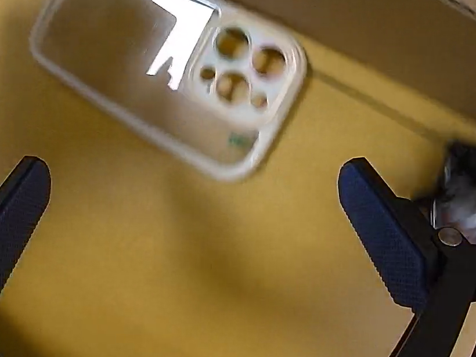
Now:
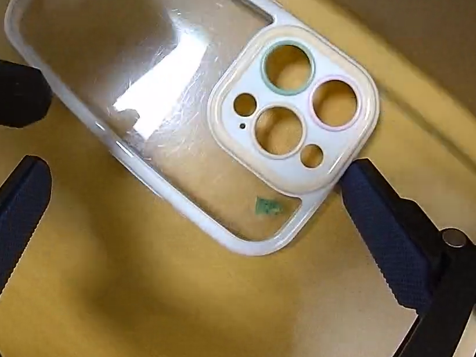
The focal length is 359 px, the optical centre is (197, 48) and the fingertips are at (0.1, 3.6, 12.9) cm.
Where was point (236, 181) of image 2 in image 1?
[211, 127]
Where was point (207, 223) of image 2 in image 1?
[194, 159]
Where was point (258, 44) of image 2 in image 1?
[210, 31]
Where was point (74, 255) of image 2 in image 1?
[101, 201]
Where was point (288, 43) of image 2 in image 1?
[229, 27]
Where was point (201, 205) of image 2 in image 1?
[188, 147]
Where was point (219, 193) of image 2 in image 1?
[200, 137]
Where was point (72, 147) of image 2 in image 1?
[89, 123]
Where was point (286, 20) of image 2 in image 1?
[226, 11]
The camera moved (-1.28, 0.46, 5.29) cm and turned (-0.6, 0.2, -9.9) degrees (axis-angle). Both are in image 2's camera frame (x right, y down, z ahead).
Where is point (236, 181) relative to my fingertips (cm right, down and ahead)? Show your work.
In image 1: (211, 127)
Lens distortion: too large to triangulate
Estimated depth ≈ 11.3 cm
Right of the camera ≈ 1.3 cm
Down from the camera ≈ 4.4 cm
From the fingertips = (right, down, depth) − fingertips = (1.3, 4.4, 11.3) − (0.1, 3.6, 12.9) = (1.2, 0.8, -1.6) cm
Between the fingers? yes
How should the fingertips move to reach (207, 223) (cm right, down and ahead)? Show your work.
In image 1: (194, 159)
Lens distortion: too large to triangulate
Estimated depth ≈ 11.0 cm
Right of the camera ≈ 0.3 cm
Down from the camera ≈ 5.8 cm
From the fingertips = (right, down, depth) − fingertips = (0.3, 5.8, 11.0) − (0.1, 3.6, 12.9) = (0.2, 2.2, -1.9) cm
Between the fingers? maybe
